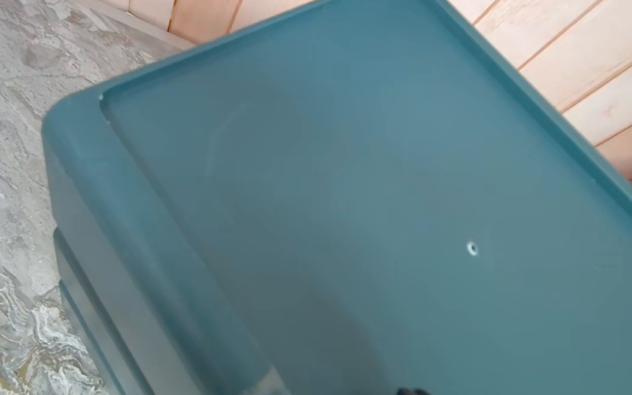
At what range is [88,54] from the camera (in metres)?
0.345

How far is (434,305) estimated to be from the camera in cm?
12.6

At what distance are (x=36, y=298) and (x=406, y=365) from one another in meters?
0.257

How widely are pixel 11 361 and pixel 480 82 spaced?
0.303 m

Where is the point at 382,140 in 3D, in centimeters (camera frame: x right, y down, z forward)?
(2.0, -1.8, 14.4)

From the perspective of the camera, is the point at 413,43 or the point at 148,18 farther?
the point at 148,18

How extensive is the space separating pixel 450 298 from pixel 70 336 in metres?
0.247

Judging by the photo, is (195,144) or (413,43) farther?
(413,43)

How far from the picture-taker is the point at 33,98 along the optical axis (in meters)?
0.300

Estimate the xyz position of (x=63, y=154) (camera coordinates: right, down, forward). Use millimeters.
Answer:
(-62, -10, 88)

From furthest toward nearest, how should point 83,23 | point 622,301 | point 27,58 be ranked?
point 83,23 > point 27,58 > point 622,301

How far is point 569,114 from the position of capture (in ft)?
1.669

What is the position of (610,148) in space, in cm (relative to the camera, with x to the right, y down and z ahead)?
(30.6, -5.3, 54.3)

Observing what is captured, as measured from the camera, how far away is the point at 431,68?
174 mm

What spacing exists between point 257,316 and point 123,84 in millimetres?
66

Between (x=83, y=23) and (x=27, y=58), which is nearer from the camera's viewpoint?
(x=27, y=58)

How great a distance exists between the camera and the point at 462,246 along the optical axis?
14.2cm

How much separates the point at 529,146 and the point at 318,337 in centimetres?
12.3

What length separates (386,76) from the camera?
158 mm

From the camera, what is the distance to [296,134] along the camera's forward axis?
0.410 feet

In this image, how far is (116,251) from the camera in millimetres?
89

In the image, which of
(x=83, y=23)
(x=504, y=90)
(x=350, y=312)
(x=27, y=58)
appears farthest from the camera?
(x=83, y=23)

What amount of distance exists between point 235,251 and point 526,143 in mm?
132
